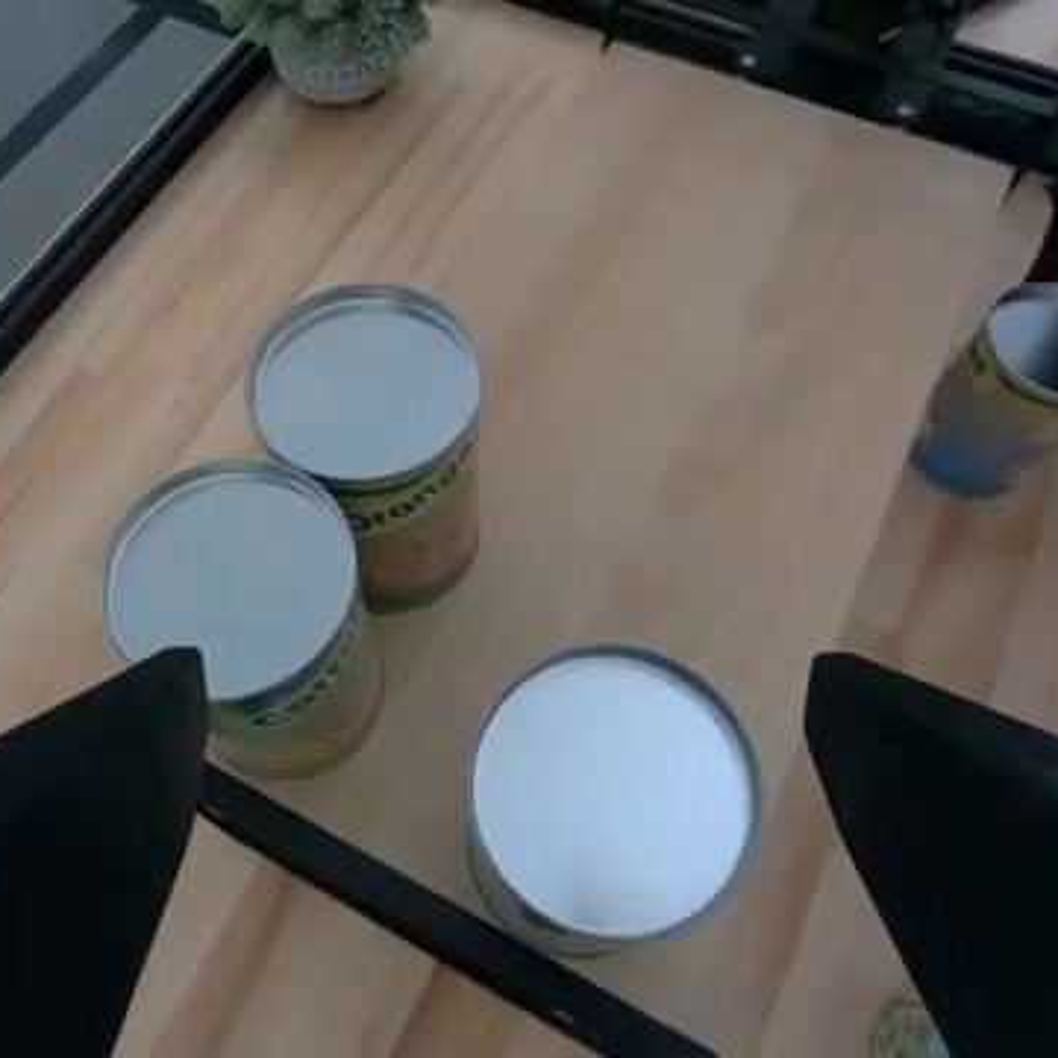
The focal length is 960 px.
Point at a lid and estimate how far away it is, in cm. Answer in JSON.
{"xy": [612, 792], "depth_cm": 22.2}
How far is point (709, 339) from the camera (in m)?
0.388
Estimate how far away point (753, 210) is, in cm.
41.8
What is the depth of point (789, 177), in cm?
42.6
